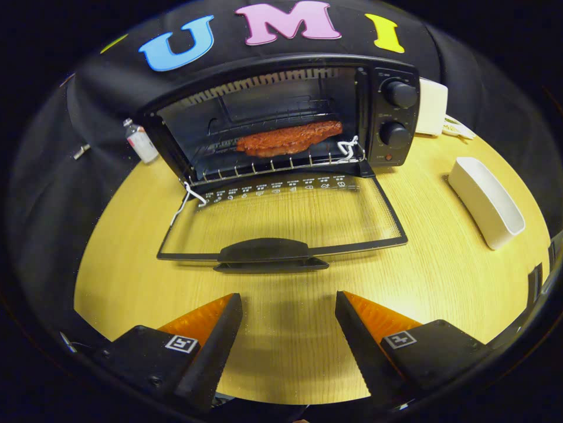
Is the point at x=379, y=292 nearer to the point the photo was taken from than the point at x=413, y=331? Yes or no? -> no
How far does the black handle at x=270, y=254 lie from the point of view of this shot? No need to be exact. -> 6 in
What's the camera's distance to the wooden table at x=431, y=276? No need to be exact. -> 5 in
closest to cam between the small bottle at x=140, y=141 and the point at x=362, y=138? -> the point at x=362, y=138
Tell me the distance from the viewpoint to the point at x=172, y=282. No need to be exact. -> 7 in
does the point at x=411, y=260 exceed 2 in in distance from the camera
Yes or no? -> yes
